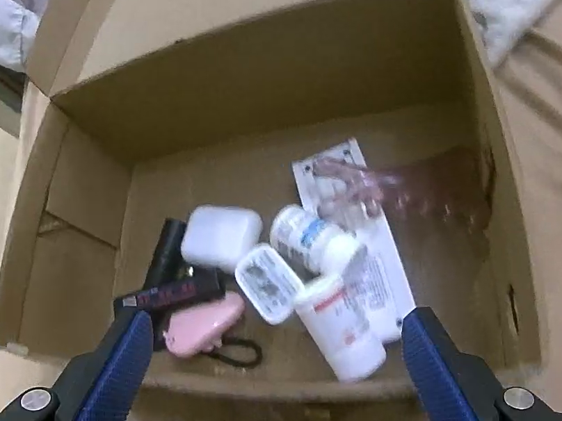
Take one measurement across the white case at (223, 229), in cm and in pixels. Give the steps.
True size ~ 4.1 cm
Edge pixels: (214, 268), (229, 207)
Size in the image = sqrt((229 - 214)**2 + (268 - 207)**2) = 63 px
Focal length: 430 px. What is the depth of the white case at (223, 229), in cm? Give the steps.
Depth = focal length * true size / size in the image = 430 * 4.1 / 63 = 28.0 cm
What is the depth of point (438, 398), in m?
0.08
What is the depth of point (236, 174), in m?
0.31
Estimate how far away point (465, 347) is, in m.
0.20
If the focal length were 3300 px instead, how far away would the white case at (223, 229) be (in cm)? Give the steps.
Depth = focal length * true size / size in the image = 3300 * 4.1 / 63 = 214.8 cm
